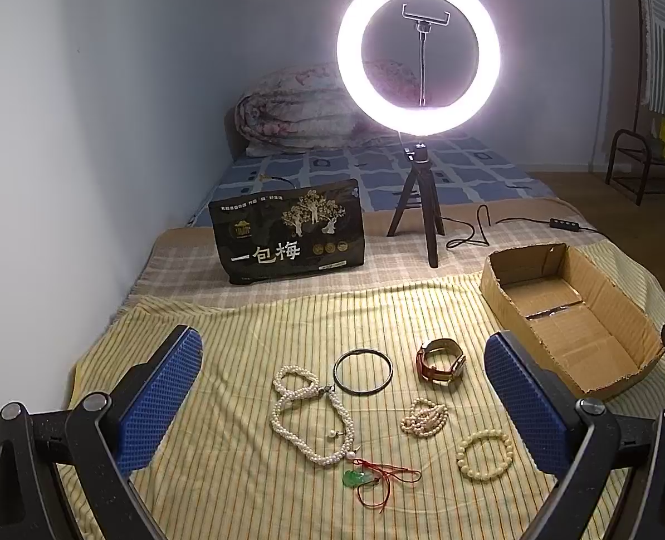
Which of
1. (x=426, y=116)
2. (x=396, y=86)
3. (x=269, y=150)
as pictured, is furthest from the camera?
(x=269, y=150)

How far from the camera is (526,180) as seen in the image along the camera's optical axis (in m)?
0.901

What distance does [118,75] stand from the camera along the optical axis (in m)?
0.479

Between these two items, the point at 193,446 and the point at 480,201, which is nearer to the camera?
the point at 193,446

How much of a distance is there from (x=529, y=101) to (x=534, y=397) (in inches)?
83.44

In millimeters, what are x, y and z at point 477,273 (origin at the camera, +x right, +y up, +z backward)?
(238, -10, -531)

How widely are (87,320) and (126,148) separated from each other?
0.333m

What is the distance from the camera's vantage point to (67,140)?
0.372 m

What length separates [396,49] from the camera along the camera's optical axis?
4.655 feet

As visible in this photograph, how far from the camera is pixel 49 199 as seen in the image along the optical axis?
13.72 inches

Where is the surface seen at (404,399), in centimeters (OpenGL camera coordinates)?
(7.9, -14.6, -36.0)

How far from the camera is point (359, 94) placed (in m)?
0.445

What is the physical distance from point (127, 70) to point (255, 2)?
108.3 cm

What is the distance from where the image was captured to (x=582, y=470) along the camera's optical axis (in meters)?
0.046

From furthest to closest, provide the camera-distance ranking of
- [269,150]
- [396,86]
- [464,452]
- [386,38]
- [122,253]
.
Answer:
[386,38], [269,150], [396,86], [122,253], [464,452]

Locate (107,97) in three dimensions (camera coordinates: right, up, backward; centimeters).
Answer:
(-40.9, 29.5, -45.8)

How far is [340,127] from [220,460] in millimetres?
1181

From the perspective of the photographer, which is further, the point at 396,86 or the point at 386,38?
the point at 386,38

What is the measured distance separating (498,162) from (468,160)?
116 millimetres

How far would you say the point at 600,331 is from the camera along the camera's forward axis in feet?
1.230

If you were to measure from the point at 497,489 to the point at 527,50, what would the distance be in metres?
2.064

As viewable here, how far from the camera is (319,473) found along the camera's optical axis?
29.7 cm
